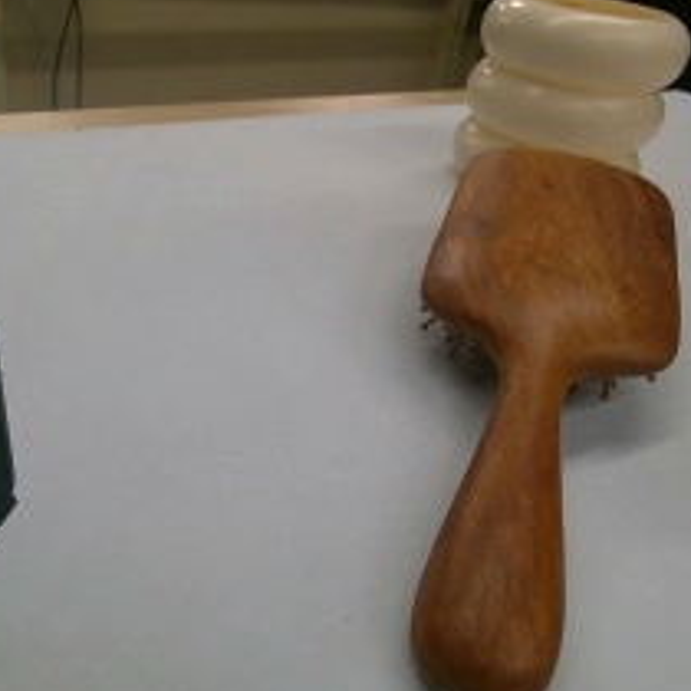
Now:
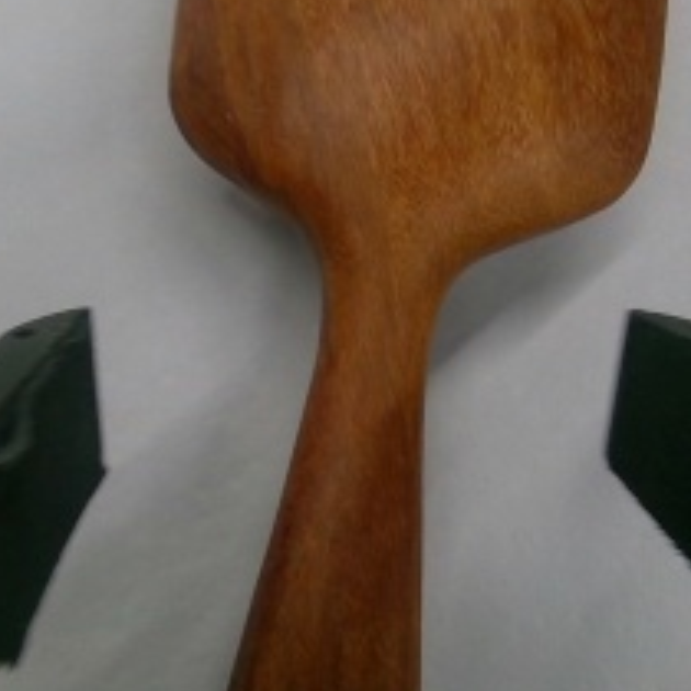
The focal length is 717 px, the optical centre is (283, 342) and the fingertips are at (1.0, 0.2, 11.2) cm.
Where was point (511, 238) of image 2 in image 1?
[604, 364]
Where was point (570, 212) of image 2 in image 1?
[639, 363]
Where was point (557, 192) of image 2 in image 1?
[633, 344]
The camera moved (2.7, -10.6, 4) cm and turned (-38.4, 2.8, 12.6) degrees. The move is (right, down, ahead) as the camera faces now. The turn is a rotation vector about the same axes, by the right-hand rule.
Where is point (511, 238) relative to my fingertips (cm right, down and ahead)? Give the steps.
Same point in image 1: (604, 364)
Lens distortion: small
With the camera's turn undone = (604, 364) rotated by (38.4, -2.8, -12.6) degrees = (579, -279)
Parallax in y = -279 - 238 = -517 px
Pixels from centre = -279 - 342 = -621 px
Depth = (focal length * move down - pixels from centre * move ahead) / parallax = (717 * (-10.6) - (-621) * 4) / (-517) = (-7600.2 - (-2484)) / (-517) = -5116.2 / (-517) = 9.9 cm
Right of the camera = (x - centre x) * depth / focal length = (511 - 283) * 9.9 / 717 = 3.1 cm
Down from the camera = (y - centre y) * depth / focal length = (238 - 342) * 9.9 / 717 = -1.4 cm
Offset = (right, down, depth) - fingertips = (3.1, -1.4, 9.9) - (1.0, 0.2, 11.2) = (2.1, -1.6, -1.3) cm
Is that point where the fingertips would close? no
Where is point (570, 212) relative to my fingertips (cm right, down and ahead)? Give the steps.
Same point in image 1: (639, 363)
Lens distortion: small
With the camera's turn undone = (639, 363) rotated by (38.4, -2.8, -12.6) degrees = (623, -291)
Parallax in y = -291 - 212 = -503 px
Pixels from centre = -291 - 342 = -633 px
Depth = (focal length * move down - pixels from centre * move ahead) / parallax = (717 * (-10.6) - (-633) * 4) / (-503) = (-7600.2 - (-2532)) / (-503) = -5068.2 / (-503) = 10.1 cm
Right of the camera = (x - centre x) * depth / focal length = (570 - 283) * 10.1 / 717 = 4.0 cm
Down from the camera = (y - centre y) * depth / focal length = (212 - 342) * 10.1 / 717 = -1.8 cm
Offset = (right, down, depth) - fingertips = (4.0, -1.8, 10.1) - (1.0, 0.2, 11.2) = (3.0, -2.0, -1.1) cm
Is that point where the fingertips would close? no
